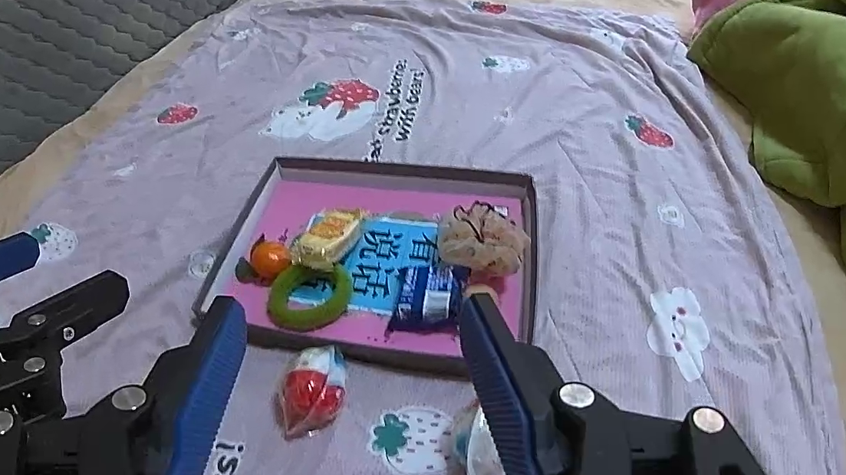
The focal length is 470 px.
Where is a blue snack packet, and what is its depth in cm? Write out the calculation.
Pixel: (430, 292)
Endpoints: (421, 331), (436, 265)
Size in pixels = sqrt((436 - 421)^2 + (331 - 265)^2) = 68 px
True size: about 6.1 cm
Depth = focal length * true size / size in pixels = 470 * 6.1 / 68 = 42.2 cm
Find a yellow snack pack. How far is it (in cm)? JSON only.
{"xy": [324, 244], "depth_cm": 42.9}
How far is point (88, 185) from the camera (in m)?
0.603
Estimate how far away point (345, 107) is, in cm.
67.3
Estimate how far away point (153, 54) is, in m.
1.009
